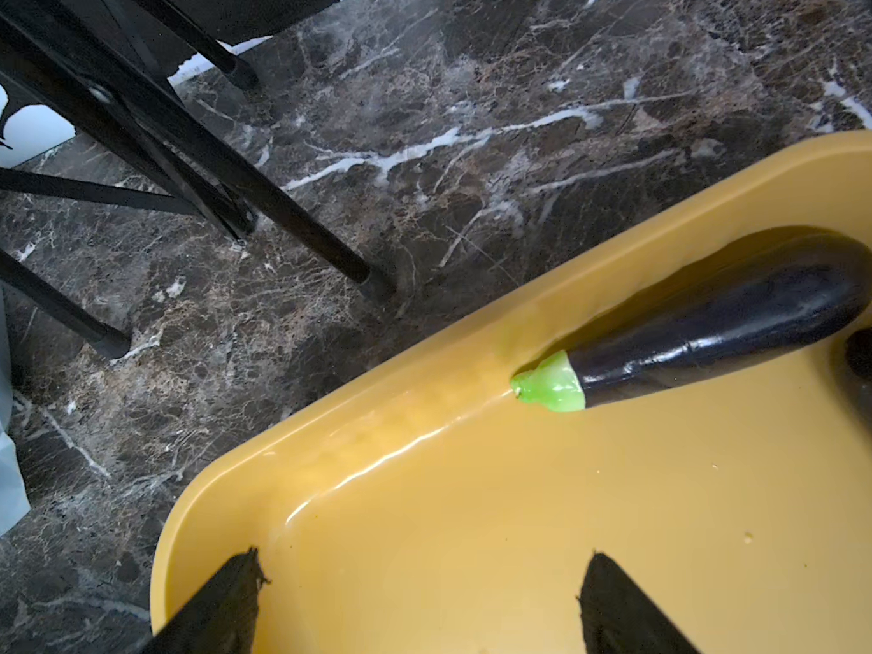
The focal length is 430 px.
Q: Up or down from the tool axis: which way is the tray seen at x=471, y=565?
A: down
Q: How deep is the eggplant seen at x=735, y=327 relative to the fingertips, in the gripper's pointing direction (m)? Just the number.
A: 0.103
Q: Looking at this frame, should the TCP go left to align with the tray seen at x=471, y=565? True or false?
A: False.
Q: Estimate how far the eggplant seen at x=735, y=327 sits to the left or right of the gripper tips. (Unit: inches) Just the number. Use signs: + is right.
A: 5.4
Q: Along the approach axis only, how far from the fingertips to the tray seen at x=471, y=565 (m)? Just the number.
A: 0.085
